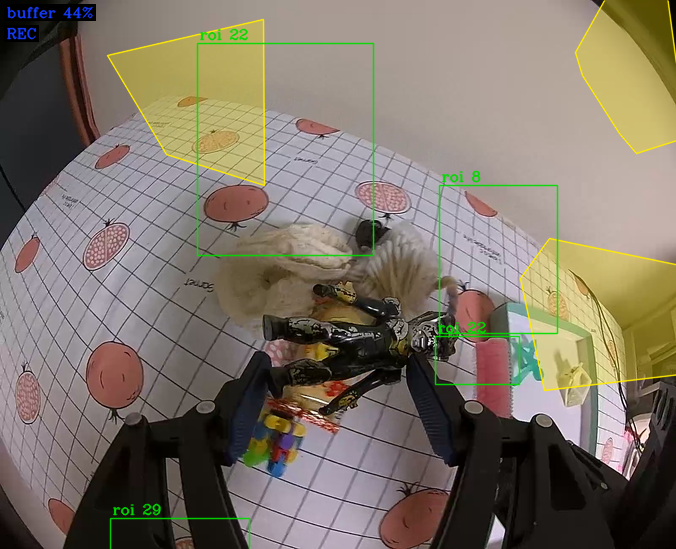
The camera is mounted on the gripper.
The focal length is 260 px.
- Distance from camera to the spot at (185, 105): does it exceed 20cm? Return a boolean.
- True
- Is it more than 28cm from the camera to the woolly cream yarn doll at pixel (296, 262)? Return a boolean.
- False
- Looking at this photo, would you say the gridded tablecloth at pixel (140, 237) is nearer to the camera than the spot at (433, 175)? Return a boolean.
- True
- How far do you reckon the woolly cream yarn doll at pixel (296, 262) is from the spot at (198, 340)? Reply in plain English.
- The distance separating the woolly cream yarn doll at pixel (296, 262) and the spot at (198, 340) is roughly 10.3cm.
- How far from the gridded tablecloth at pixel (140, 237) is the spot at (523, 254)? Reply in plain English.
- The 3D distance between the spot at (523, 254) and the gridded tablecloth at pixel (140, 237) comes to 52.1cm.
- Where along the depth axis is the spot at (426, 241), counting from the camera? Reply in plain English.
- The z-distance from the camera to the spot at (426, 241) is 28.8cm.
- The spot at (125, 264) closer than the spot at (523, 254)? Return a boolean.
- True
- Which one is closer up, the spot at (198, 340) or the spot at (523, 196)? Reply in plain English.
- Comparing the spot at (198, 340) with the spot at (523, 196), the nearer to the camera is the spot at (198, 340).
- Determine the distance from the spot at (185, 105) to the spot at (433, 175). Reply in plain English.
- The actual distance between the spot at (185, 105) and the spot at (433, 175) is close to 50.1cm.
